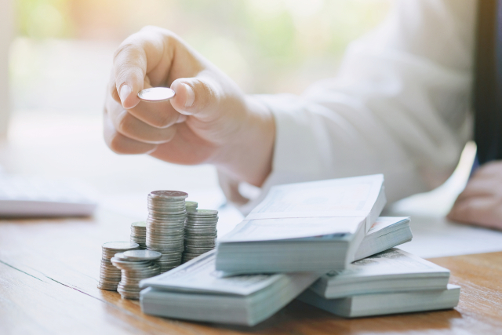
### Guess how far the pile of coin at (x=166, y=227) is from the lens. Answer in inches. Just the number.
18.7

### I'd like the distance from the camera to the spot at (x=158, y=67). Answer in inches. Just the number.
24.2

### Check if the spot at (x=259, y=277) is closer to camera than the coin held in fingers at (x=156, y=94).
Yes

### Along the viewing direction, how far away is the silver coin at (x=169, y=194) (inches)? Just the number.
19.1

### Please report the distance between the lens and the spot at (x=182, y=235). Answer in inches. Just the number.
19.1

